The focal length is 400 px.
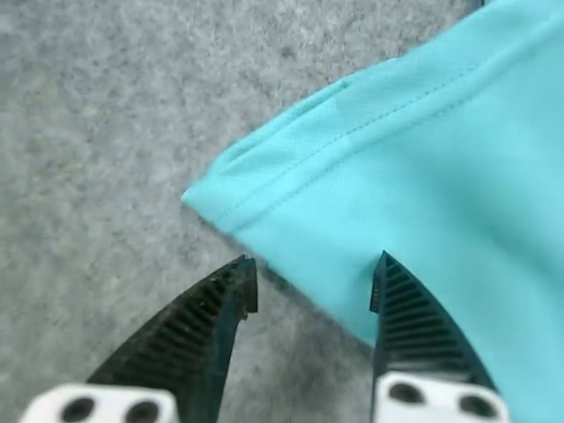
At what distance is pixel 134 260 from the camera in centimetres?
14.1

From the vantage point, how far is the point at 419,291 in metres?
0.109

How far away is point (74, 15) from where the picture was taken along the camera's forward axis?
129mm

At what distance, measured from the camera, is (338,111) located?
139mm

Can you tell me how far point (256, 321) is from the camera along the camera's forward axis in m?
0.147

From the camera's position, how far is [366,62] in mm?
141

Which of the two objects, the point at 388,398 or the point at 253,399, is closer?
the point at 388,398

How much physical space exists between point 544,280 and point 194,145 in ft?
0.441

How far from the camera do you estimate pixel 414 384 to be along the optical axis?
0.077 meters

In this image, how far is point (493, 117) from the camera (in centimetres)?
13.8

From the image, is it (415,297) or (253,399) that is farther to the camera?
(253,399)

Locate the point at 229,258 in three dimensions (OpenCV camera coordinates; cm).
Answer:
(-1.7, 1.9, 14.4)

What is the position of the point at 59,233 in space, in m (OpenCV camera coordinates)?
(-0.075, 0.010, 0.139)

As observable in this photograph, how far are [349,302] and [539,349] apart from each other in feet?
0.240

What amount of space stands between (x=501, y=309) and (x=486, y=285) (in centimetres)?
1.1

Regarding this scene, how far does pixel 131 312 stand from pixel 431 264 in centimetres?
10.8

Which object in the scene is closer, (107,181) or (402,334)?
(402,334)
